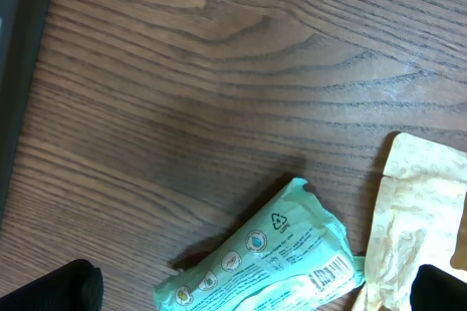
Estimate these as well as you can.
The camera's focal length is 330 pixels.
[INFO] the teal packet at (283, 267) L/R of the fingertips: right
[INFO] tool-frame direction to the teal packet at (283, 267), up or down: down
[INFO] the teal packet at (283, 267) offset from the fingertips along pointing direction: 7.5cm
